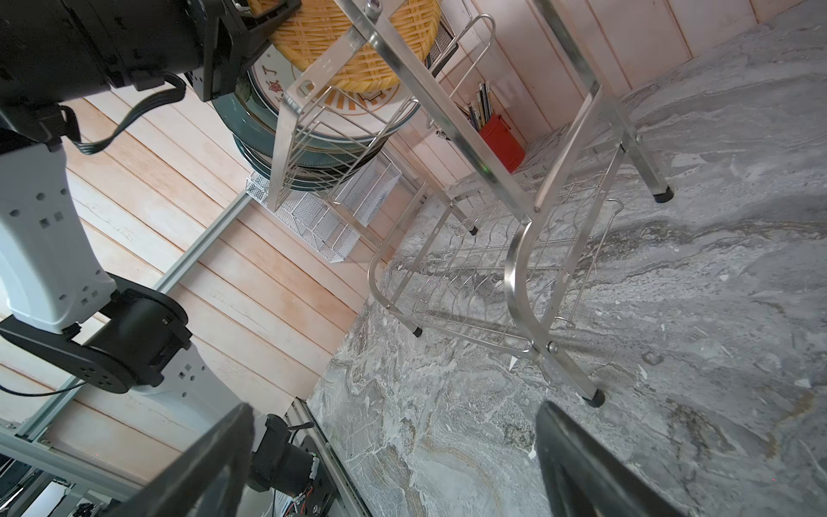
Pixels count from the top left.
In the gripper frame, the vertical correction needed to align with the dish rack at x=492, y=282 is 16.2 cm down.
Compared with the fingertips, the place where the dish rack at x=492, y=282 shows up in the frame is higher.
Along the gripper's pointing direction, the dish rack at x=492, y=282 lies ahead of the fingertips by 33.3 cm.
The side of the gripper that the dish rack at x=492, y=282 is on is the right.
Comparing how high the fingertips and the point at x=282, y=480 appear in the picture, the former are higher.
